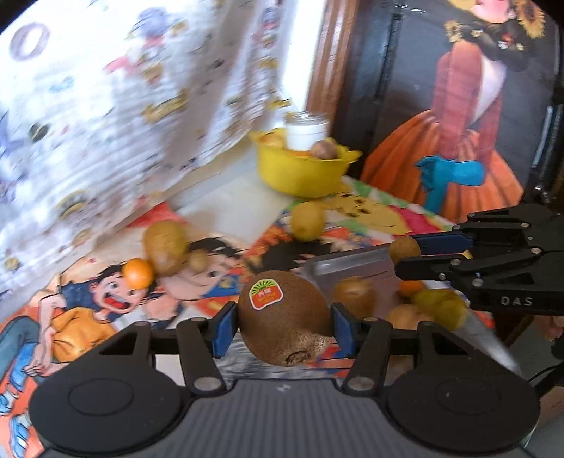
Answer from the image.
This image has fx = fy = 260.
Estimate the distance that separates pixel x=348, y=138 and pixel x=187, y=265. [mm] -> 688 mm
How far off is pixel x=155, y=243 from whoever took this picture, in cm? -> 25.3 cm
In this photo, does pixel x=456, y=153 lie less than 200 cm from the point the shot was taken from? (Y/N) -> Y
